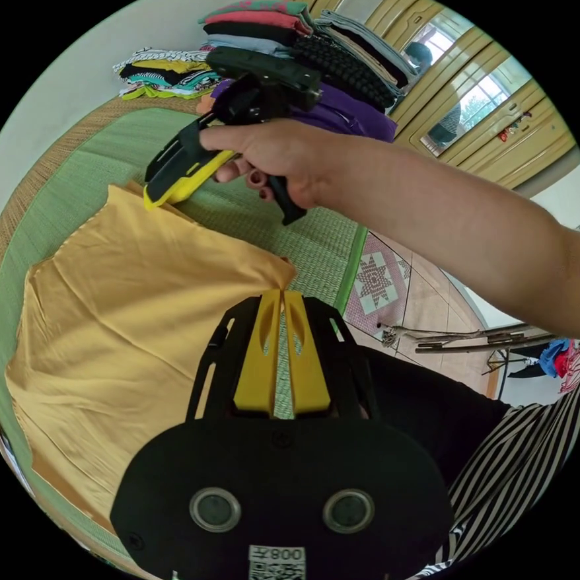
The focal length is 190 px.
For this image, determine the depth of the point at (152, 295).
0.169 metres
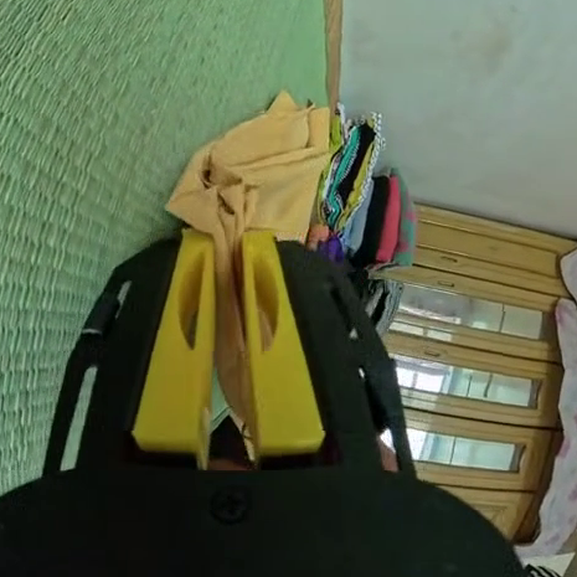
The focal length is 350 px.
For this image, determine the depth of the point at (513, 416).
1.793 metres
